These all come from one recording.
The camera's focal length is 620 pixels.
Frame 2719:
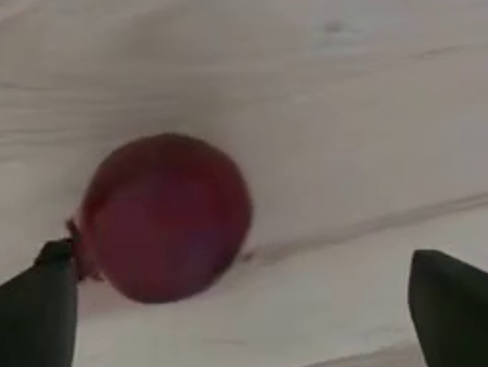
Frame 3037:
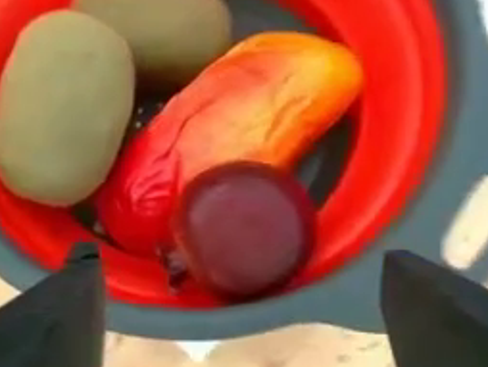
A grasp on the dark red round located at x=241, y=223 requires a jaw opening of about 0.04 m.
